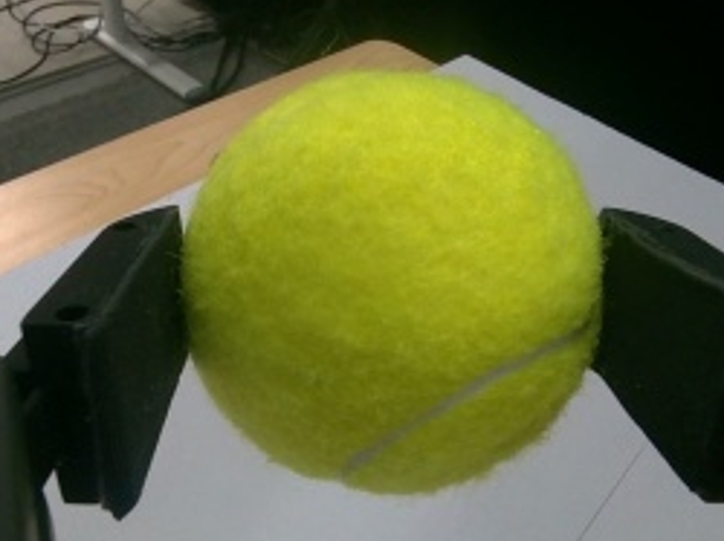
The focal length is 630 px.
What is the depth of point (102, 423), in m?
0.079
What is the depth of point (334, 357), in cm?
9.1
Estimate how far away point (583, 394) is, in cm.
32.4
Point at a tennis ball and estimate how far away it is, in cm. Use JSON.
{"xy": [392, 276], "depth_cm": 8.7}
